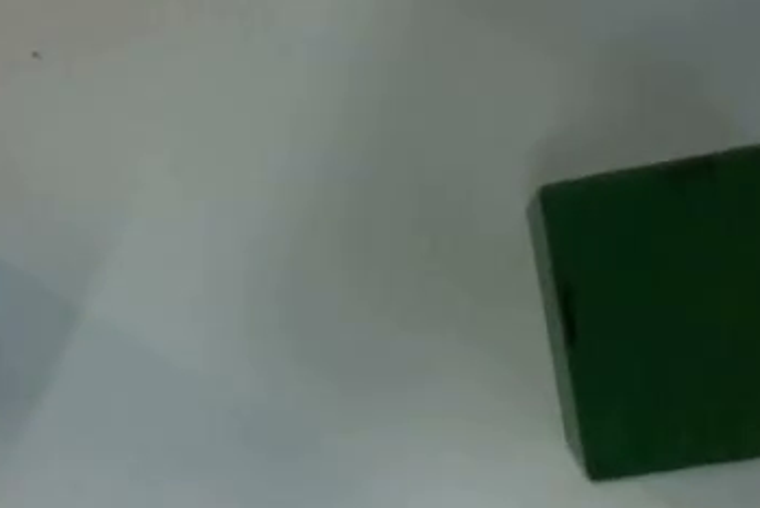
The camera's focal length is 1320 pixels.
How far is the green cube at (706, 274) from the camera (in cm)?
20.6
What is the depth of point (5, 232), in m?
0.266
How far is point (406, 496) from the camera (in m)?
0.262
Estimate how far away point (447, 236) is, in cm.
25.8
